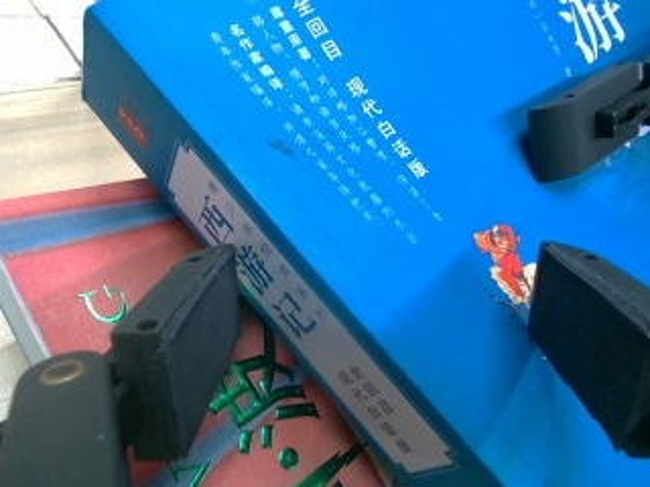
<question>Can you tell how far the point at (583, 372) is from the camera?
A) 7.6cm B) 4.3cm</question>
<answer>A</answer>
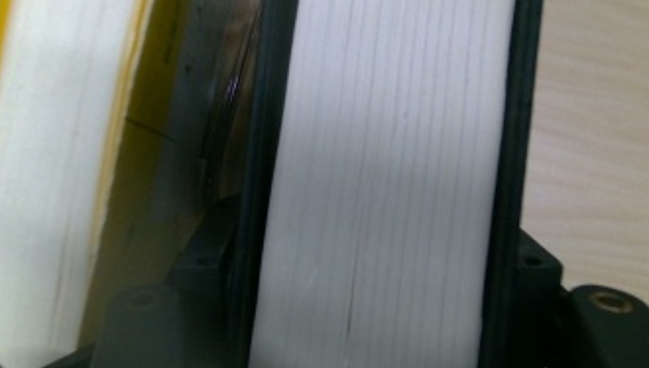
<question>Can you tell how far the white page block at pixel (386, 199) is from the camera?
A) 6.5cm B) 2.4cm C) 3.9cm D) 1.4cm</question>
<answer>A</answer>
